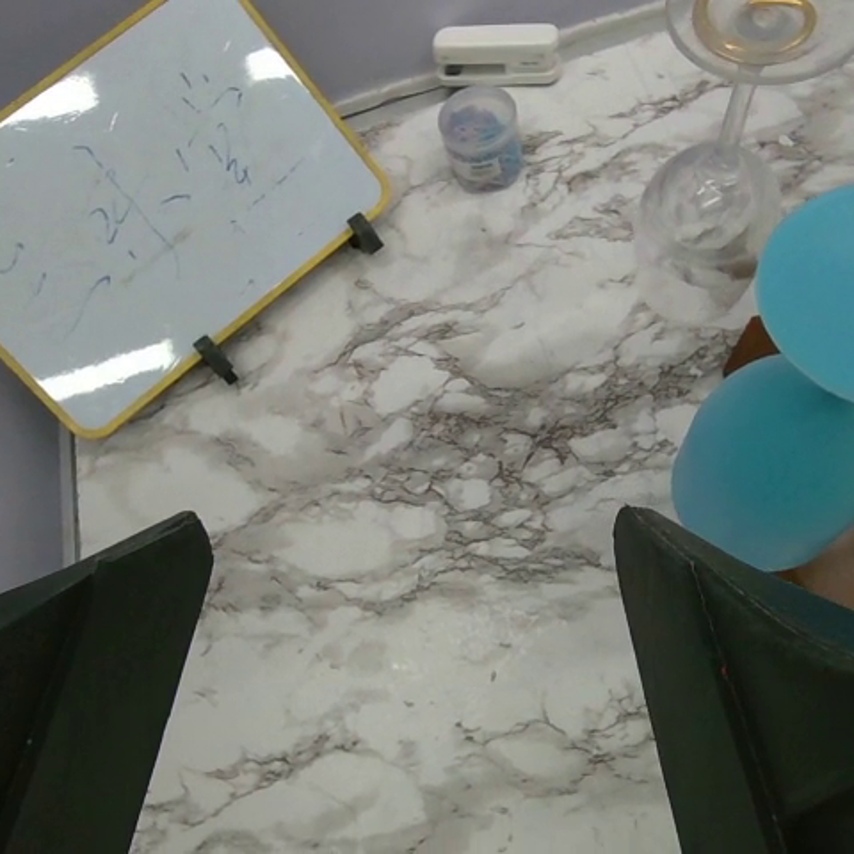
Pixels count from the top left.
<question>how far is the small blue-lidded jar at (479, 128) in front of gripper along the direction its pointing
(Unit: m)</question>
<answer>0.424 meters</answer>
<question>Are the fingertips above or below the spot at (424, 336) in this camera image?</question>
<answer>below</answer>
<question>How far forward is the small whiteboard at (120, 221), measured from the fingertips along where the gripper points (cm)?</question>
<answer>35.7 centimeters</answer>
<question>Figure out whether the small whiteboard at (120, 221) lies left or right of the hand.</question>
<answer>left</answer>
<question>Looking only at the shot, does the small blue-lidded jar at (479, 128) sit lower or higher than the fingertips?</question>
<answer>higher</answer>
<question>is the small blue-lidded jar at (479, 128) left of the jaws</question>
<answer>no</answer>
